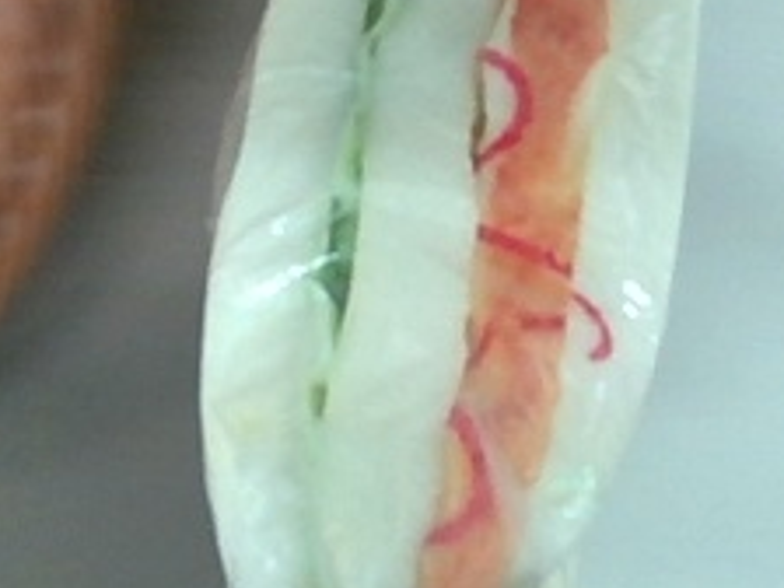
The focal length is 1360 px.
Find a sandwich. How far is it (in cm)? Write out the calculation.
Location: (460, 239)
Edge pixels: (207, 306), (651, 370)
Apparent size = √((651 - 207)² + (370 - 306)²) = 449 px
Physical size ≈ 4.4 cm
Distance = focal length · physical size / apparent size = 1360 · 4.4 / 449 = 13.3 cm
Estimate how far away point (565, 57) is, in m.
0.147
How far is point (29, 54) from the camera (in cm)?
25.6
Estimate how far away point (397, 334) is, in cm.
13.2
